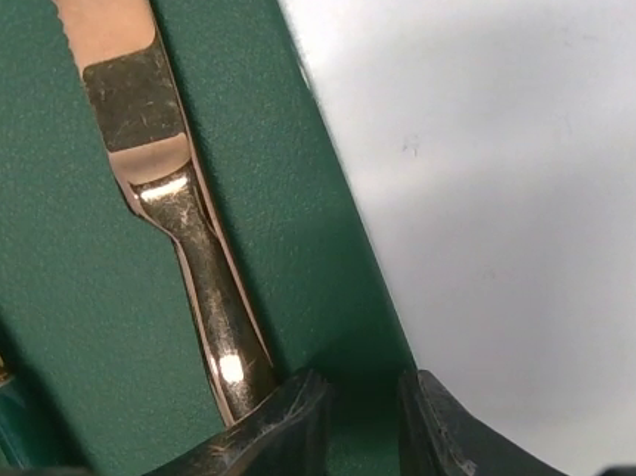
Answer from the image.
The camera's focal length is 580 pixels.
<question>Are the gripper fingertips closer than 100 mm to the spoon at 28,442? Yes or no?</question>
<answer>Yes</answer>
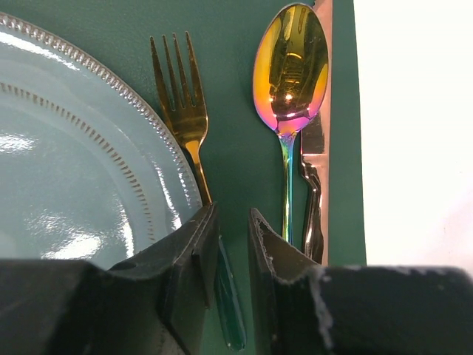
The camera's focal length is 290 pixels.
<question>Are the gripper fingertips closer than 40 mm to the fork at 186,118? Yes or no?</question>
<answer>No</answer>
